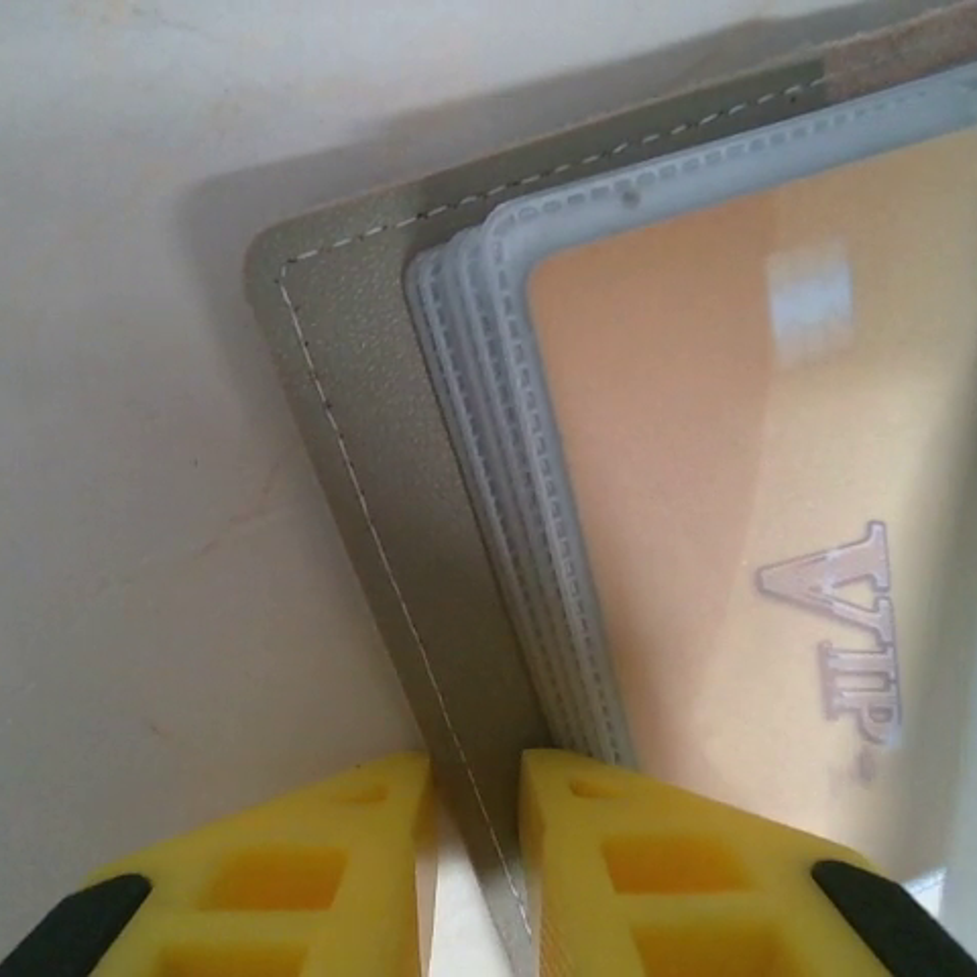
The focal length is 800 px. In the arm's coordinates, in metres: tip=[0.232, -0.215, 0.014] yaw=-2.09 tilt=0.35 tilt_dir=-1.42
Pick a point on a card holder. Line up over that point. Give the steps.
Card holder: at (349, 511)
Spot straight below the gripper: (480, 785)
Gap right in the picture ≈ -0.015 m
Gap up in the picture ≈ 0.035 m
Picture right, in the arm's axes = (cos(yaw), sin(yaw)) = (cos(-2.09), sin(-2.09)) = (-0.496, -0.868)
Picture up, in the arm's axes = (-sin(yaw), cos(yaw)) = (0.868, -0.496)
Move = gap right × picture right + gap up × picture up = -0.015 × (-0.496, -0.868) + 0.035 × (0.868, -0.496) = (0.038, -0.004) m
Target = tip + move = (0.232, -0.215) + (0.038, -0.004) = (0.270, -0.219) m
Distance to move = √(0.038² + (-0.004)²) = 0.038 m
Lined up already (within 0.02 m)? 0.038 ≥ 0.02, so no
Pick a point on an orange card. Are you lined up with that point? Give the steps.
Orange card: at (731, 530)
Spot straight below the gripper: (480, 785)
Gap right in the picture ≈ 0.023 m
Gap up in the picture ≈ 0.033 m
Picture right, in the arm's axes = (cos(yaw), sin(yaw)) = (cos(-2.09), sin(-2.09)) = (-0.496, -0.868)
Picture up, in the arm's axes = (-sin(yaw), cos(yaw)) = (0.868, -0.496)
Move = gap right × picture right + gap up × picture up = 0.023 × (-0.496, -0.868) + 0.033 × (0.868, -0.496) = (0.017, -0.036) m
Target = tip + move = (0.232, -0.215) + (0.017, -0.036) = (0.249, -0.251) m
Distance to move = √(0.017² + (-0.036)²) = 0.040 m
Lined up (within 0.02 m)? 0.040 ≥ 0.02, so no
